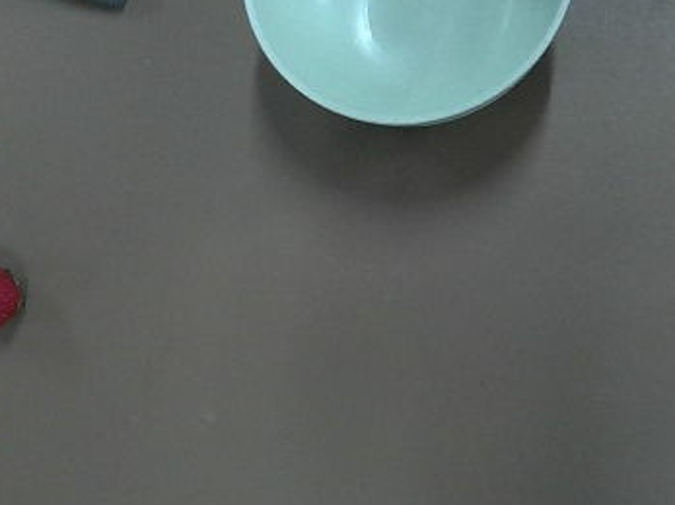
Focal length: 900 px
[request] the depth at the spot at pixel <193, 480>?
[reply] Around 0.412 m.
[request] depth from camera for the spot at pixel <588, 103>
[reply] Around 0.384 m.
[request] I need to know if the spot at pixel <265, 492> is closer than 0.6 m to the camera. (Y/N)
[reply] Y.
